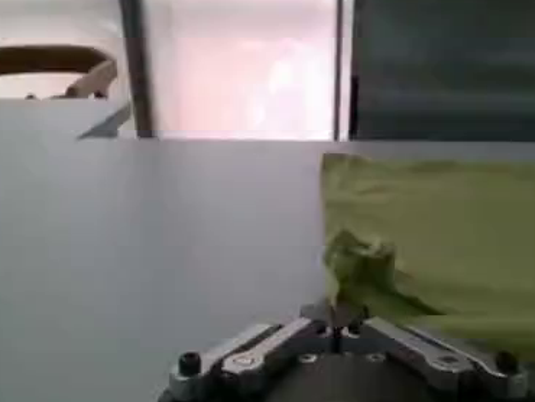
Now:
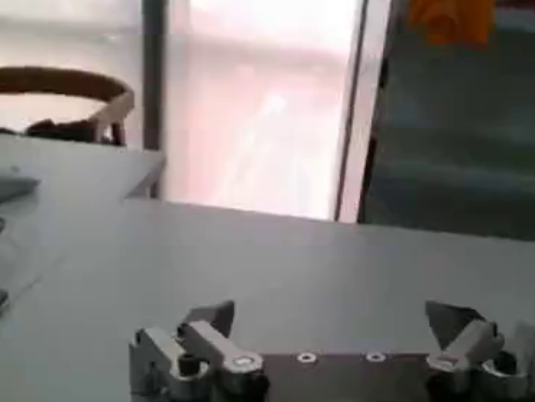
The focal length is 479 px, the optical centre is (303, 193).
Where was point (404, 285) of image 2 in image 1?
[369, 186]
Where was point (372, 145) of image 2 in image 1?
[354, 83]
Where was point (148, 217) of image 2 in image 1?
[97, 151]
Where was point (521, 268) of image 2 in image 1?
[506, 162]
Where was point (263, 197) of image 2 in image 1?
hidden
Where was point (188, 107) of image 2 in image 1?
[175, 73]
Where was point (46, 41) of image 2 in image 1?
[24, 21]
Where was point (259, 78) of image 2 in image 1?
[243, 34]
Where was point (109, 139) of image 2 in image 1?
hidden
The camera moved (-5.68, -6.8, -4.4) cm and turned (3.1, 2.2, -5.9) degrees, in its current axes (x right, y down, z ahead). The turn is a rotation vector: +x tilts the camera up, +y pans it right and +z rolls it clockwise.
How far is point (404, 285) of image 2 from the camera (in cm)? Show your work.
Same point in image 1: (369, 186)
Lens distortion: small
Without the rotation = (369, 186) rotated by (-3.1, -2.2, 5.9) degrees = (349, 218)
Disparity in y = 218 - 285 = -67 px
Pixels from centre = 218 - 193 = 25 px
Depth = (focal length * move down - pixels from centre * move ahead) / disparity = (479 * (-6.8) - 25 * (-4.4)) / (-67) = (-3257.2 - (-110)) / (-67) = -3147.2 / (-67) = 47.0 cm
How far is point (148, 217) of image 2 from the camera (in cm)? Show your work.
Same point in image 1: (97, 151)
Lens distortion: small
Without the rotation = (97, 151) rotated by (-3.1, -2.2, 5.9) degrees = (80, 154)
Disparity in x = 80 - 148 = -68 px
Pixels from centre = 80 - 303 = -223 px
Depth = (focal length * move right - pixels from centre * move ahead) / disparity = (479 * (-5.68) - (-223) * (-4.4)) / (-68) = (-2720.72 - 981.2) / (-68) = -3701.92 / (-68) = 54.4 cm
